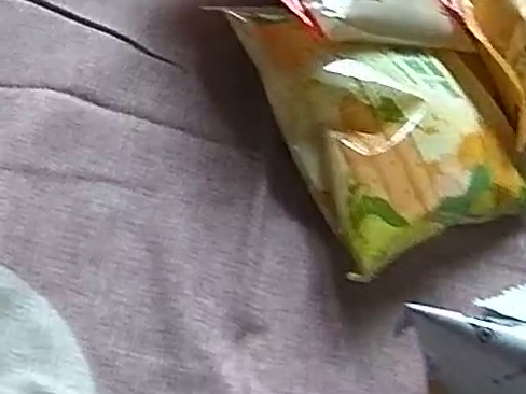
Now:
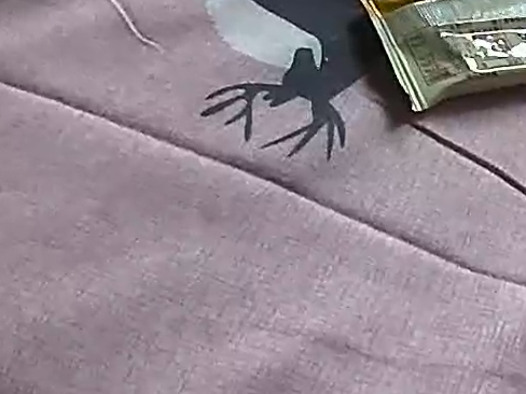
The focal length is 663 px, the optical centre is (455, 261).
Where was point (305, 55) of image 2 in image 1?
out of view
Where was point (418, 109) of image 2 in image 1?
out of view
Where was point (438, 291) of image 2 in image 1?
out of view
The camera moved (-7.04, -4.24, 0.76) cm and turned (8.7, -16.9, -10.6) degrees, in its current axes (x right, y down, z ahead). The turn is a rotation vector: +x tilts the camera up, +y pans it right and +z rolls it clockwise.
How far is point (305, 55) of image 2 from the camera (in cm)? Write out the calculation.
Match in image 1: out of view, so can't triangulate
Depth by eye ≈ 17.7 cm
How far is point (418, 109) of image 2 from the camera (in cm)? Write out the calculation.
Match in image 1: out of view, so can't triangulate
Depth by eye ≈ 18.0 cm
